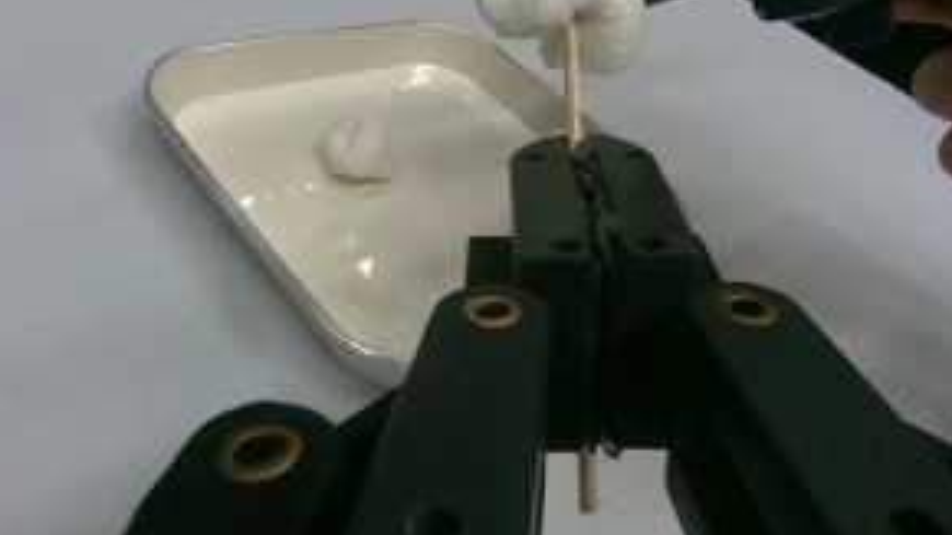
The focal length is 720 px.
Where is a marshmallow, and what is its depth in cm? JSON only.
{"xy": [356, 142], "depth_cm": 23.8}
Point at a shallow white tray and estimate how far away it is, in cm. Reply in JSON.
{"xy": [356, 244], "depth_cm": 21.8}
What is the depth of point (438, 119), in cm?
28.7
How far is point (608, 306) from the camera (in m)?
0.081
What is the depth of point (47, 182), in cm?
20.1
